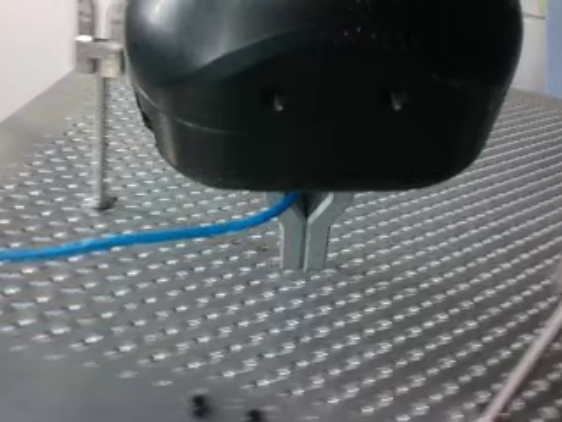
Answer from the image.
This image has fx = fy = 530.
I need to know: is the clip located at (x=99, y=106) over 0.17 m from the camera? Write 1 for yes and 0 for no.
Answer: 1
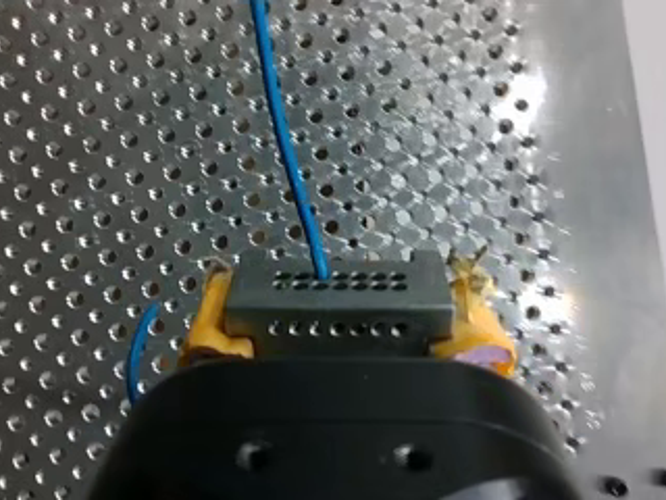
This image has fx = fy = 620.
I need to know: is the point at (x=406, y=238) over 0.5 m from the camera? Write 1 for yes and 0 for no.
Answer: 0
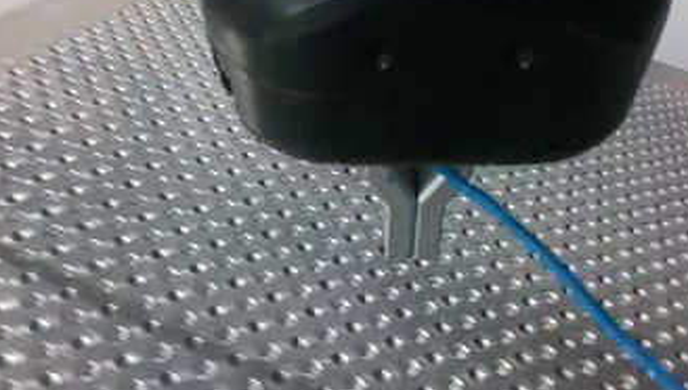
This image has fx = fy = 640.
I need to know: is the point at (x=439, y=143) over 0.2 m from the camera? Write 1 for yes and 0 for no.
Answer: 0
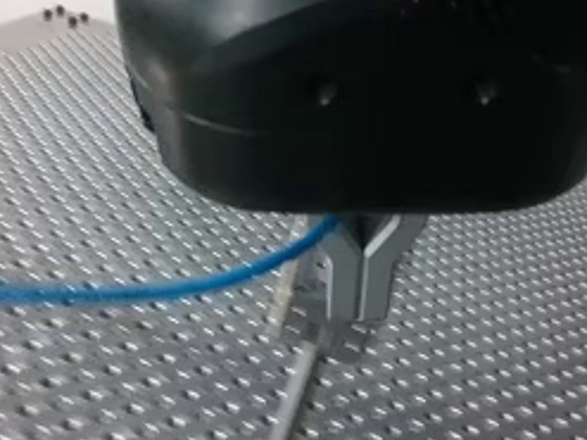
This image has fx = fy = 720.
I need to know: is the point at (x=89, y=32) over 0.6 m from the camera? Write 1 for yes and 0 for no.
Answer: 1
